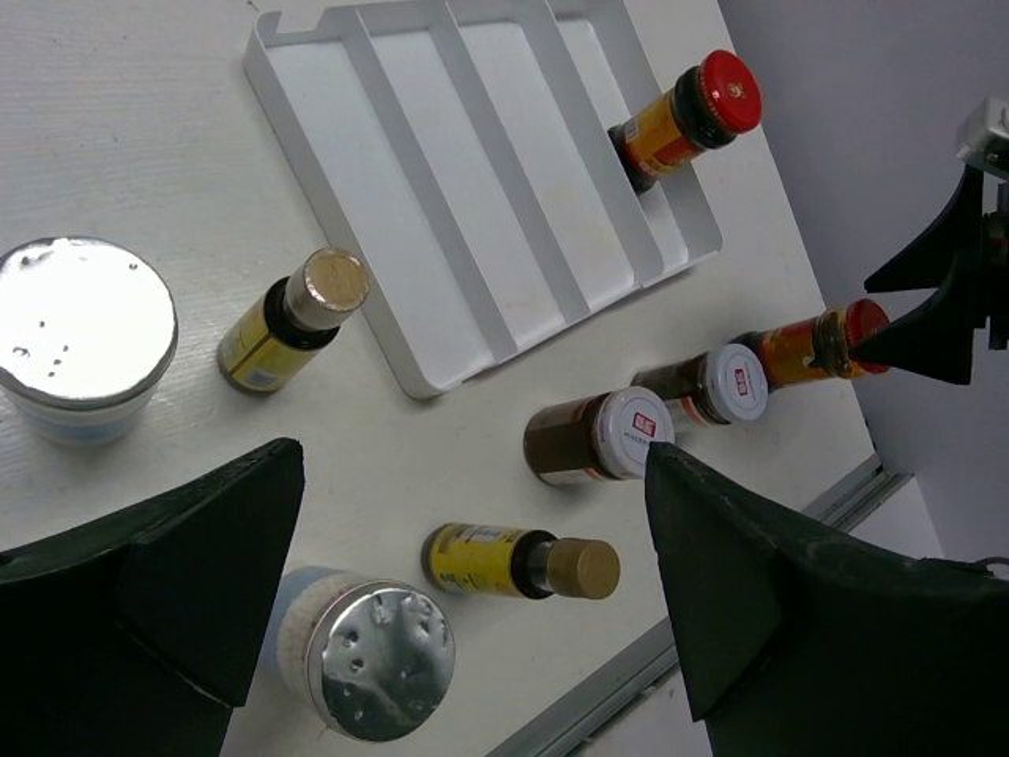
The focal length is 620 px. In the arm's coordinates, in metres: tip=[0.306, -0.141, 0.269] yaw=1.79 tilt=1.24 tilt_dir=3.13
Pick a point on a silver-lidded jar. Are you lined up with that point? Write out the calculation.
Silver-lidded jar: pixel (89, 324)
Spot straight below the gripper: (240, 515)
Gap right in the image: about -0.084 m
Gap up in the image: about 0.050 m
Image right, in the arm's axes = (cos(yaw), sin(yaw)) = (cos(1.79), sin(1.79)) = (-0.217, 0.976)
Image up, in the arm's axes = (-sin(yaw), cos(yaw)) = (-0.976, -0.217)
Move = gap right * image right + gap up * image up = -0.084 * (-0.217, 0.976) + 0.050 * (-0.976, -0.217) = (-0.031, -0.093) m
New position = tip + move = (0.306, -0.141) + (-0.031, -0.093) = (0.275, -0.234) m
Length of the move = sqrt((-0.031)^2 + (-0.093)^2) = 0.098 m
Lined up (within 0.02 m)? 0.098 >= 0.02, so no
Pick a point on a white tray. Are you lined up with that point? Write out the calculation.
White tray: pixel (439, 126)
Spot straight below the gripper: (240, 515)
Gap right in the image: about 0.109 m
Gap up in the image: about 0.298 m
Image right, in the arm's axes = (cos(yaw), sin(yaw)) = (cos(1.79), sin(1.79)) = (-0.217, 0.976)
Image up, in the arm's axes = (-sin(yaw), cos(yaw)) = (-0.976, -0.217)
Move = gap right * image right + gap up * image up = 0.109 * (-0.217, 0.976) + 0.298 * (-0.976, -0.217) = (-0.315, 0.042) m
New position = tip + move = (0.306, -0.141) + (-0.315, 0.042) = (-0.009, -0.099) m
Length of the move = sqrt((-0.315)^2 + 0.042^2) = 0.318 m
Lined up (within 0.02 m)? 0.318 >= 0.02, so no
